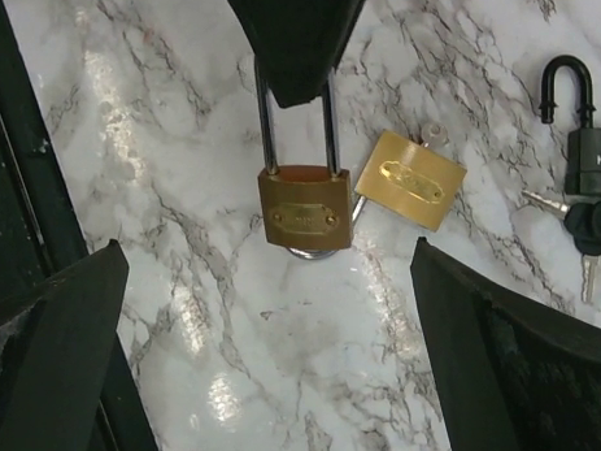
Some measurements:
### if the hand moves 200 millimetres straight ahead, does it still fall short of the small brass padlock at (406,178)
Answer yes or no.
No.

### How far must the end effector move forward until its tips are level with the key at (591,250) (mm)?
Around 124 millimetres.

### sideways move needed to align with the small brass padlock at (406,178) (mm)?
Right 91 millimetres.

### You're trying to reach the key at (591,250). Move left or right?
Right.

